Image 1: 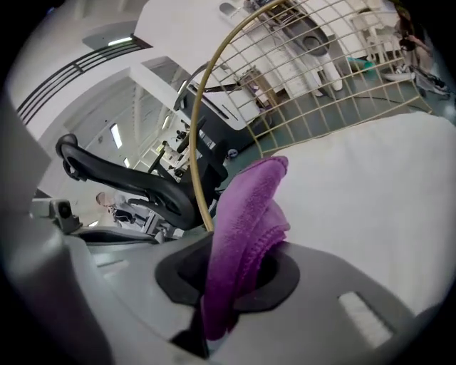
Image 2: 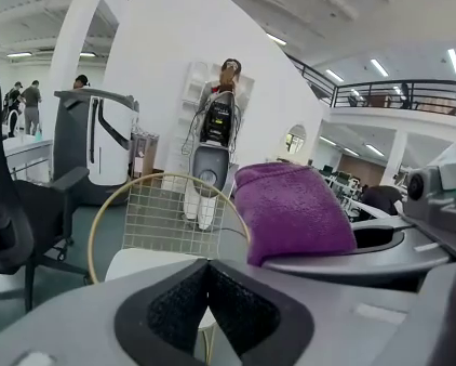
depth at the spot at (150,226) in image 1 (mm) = 1058
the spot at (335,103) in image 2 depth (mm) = 4633
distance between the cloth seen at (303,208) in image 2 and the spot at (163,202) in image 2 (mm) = 1794
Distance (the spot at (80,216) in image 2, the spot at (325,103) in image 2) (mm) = 6611
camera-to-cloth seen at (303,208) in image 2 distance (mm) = 100
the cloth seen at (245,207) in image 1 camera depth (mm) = 66
